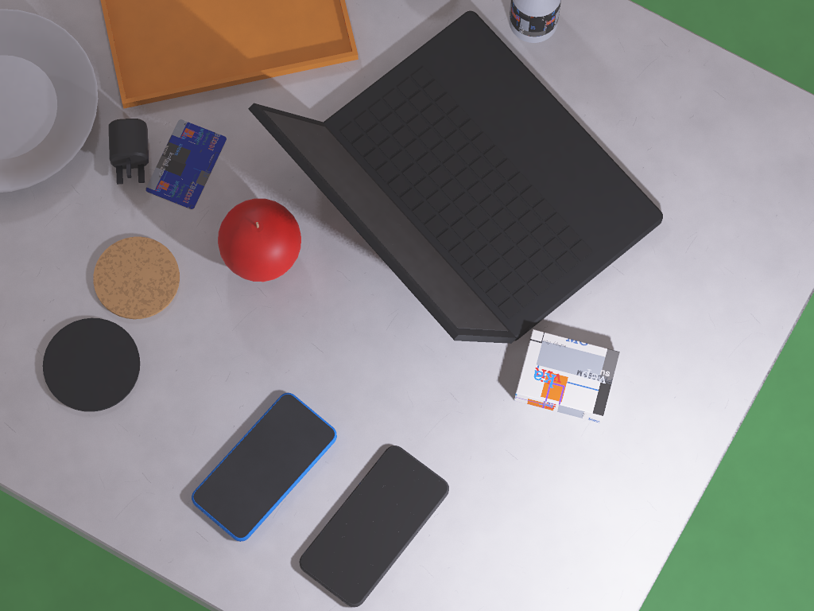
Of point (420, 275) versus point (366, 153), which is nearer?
point (420, 275)

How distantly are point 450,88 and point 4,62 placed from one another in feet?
1.514

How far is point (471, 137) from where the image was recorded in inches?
100.53

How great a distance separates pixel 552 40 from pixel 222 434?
53.9cm

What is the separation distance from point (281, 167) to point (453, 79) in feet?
0.653

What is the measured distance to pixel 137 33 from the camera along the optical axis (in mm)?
2600

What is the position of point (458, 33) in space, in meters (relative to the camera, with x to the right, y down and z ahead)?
(0.053, -0.281, 2.591)

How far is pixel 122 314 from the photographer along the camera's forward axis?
2501mm

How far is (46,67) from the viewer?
2.584 meters

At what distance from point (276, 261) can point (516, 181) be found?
0.264m

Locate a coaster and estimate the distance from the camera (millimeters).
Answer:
[136, 278], 2513 millimeters

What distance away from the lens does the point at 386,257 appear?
7.665ft

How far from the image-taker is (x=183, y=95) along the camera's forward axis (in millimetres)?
2578

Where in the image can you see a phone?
(374,526)

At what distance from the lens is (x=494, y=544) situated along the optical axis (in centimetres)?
243.1

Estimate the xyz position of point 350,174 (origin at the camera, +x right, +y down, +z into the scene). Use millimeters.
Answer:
(-56, -129, 2468)

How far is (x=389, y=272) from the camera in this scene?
2.520 m

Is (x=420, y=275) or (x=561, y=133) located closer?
(x=420, y=275)
